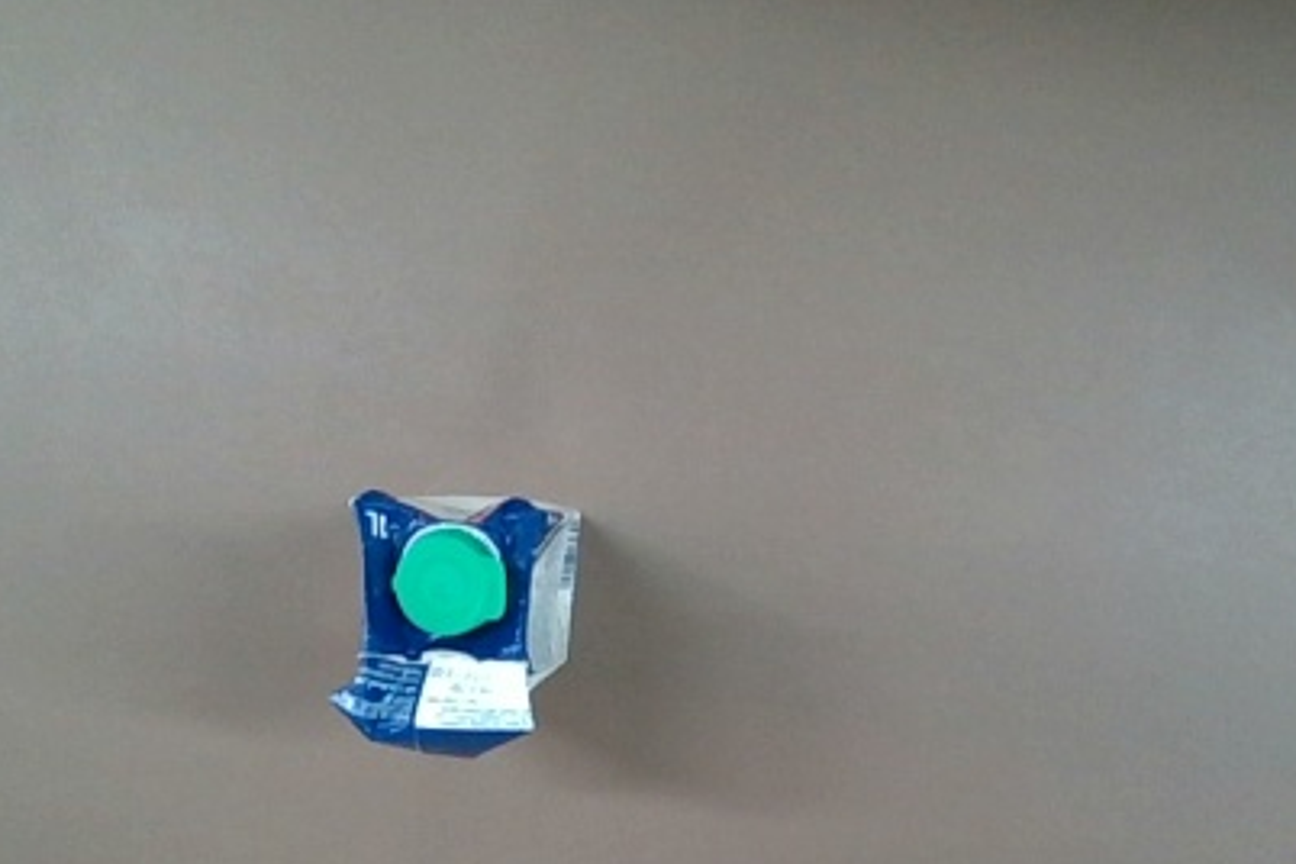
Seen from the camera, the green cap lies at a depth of 377 millimeters.
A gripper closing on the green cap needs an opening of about 35 millimeters.
